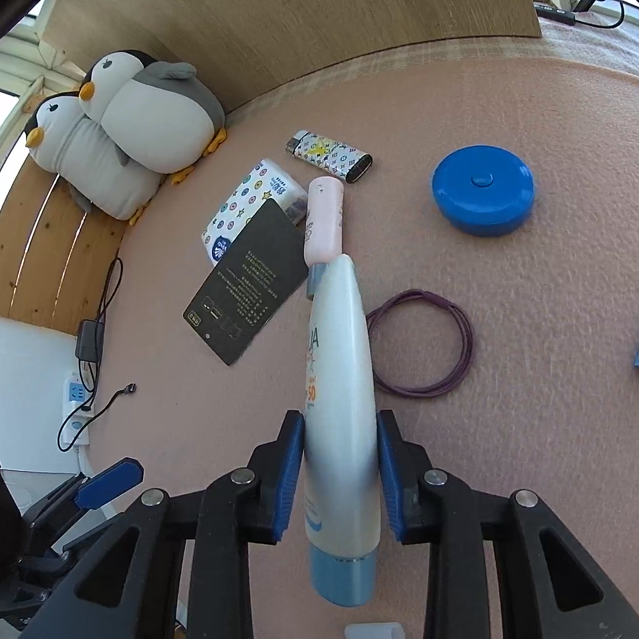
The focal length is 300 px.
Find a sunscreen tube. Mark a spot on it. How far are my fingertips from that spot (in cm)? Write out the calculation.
Where the fingertips would meet: pixel (340, 425), depth ≈ 12.9 cm
Sunscreen tube: pixel (339, 393), depth ≈ 11.1 cm
Ahead = object depth - fingertip depth = 11.1 - 12.9 = -1.8 cm
Right of the fingertips ≈ -0.1 cm
Down from the fingertips ≈ -1.7 cm
Straight-line distance = √(ahead² + right² + down²) = √((-1.8)² + (-0.1)² + (-1.7)²) = 2.5 cm
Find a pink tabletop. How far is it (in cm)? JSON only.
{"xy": [558, 295], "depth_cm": 10.0}
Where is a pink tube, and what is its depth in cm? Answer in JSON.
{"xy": [323, 221], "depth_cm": 14.7}
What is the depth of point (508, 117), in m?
0.12
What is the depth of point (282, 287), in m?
0.17
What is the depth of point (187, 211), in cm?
28.0
